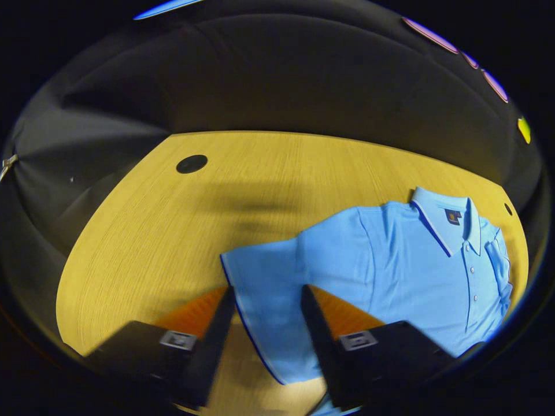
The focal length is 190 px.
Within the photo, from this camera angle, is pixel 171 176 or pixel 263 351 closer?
pixel 263 351

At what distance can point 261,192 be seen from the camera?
0.23 meters

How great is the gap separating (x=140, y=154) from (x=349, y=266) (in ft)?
1.53

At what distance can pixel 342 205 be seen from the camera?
8.41 inches

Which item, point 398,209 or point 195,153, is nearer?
point 398,209

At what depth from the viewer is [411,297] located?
118 millimetres

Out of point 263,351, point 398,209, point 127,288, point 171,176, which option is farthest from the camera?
point 171,176

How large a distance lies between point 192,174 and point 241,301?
217 mm

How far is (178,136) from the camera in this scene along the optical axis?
0.34 metres

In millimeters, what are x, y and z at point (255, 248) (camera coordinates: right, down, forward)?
(-21, 45, 173)

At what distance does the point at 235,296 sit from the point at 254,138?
0.30 metres

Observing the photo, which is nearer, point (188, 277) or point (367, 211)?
point (188, 277)

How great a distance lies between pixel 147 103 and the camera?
0.771ft

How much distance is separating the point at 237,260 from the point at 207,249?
0.04 meters

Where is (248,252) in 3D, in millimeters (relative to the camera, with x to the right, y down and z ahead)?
(-28, 48, 170)

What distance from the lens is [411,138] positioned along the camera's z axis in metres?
0.27

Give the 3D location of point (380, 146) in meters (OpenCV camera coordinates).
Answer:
(0.212, -0.143, 0.317)

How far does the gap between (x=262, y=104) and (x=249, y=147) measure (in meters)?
0.09

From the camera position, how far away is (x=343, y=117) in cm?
26.7

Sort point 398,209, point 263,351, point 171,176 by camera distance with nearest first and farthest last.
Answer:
1. point 263,351
2. point 398,209
3. point 171,176

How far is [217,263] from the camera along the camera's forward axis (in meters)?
0.16

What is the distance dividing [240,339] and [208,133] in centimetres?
39.3

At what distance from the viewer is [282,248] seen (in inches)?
6.83
